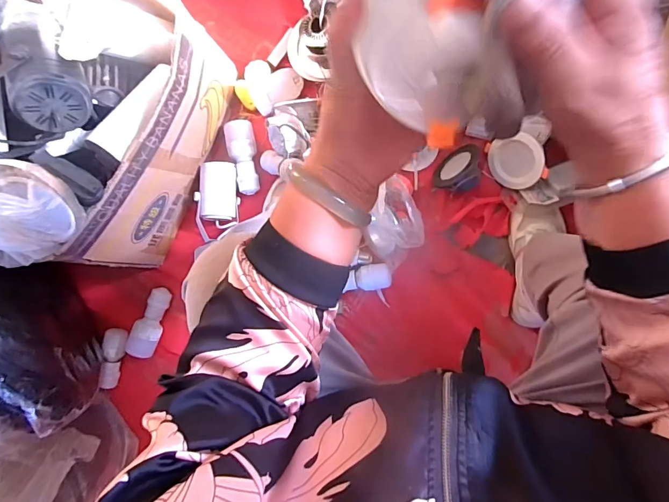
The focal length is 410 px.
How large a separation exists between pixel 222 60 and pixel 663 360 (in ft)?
2.499

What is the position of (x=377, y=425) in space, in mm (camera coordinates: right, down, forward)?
(30, 123, 291)

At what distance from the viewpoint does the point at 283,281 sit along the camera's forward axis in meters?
0.297

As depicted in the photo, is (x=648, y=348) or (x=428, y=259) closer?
(x=648, y=348)

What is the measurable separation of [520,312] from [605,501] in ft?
1.881

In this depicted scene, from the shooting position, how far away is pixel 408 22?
229 mm

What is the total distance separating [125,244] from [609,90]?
2.409 ft

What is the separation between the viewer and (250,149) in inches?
32.05

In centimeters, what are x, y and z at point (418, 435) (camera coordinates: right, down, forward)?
(5.1, 11.3, 25.3)

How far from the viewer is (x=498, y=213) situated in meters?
0.792

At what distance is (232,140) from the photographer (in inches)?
31.74

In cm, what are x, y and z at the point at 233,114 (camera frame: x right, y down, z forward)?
(-21.1, -28.4, 85.2)

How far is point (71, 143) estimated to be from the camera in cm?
65.4

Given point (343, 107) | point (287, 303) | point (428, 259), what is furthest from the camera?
point (428, 259)

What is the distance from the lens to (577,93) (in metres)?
0.199

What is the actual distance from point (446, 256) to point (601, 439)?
0.539 m

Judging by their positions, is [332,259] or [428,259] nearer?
[332,259]

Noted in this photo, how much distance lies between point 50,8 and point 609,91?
762 mm

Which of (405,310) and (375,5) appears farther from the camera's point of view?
(405,310)

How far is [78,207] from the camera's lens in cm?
56.9

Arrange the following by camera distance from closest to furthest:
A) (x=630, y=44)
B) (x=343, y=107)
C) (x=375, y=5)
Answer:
(x=630, y=44) < (x=375, y=5) < (x=343, y=107)

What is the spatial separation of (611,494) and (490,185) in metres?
0.635

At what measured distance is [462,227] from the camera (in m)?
0.787
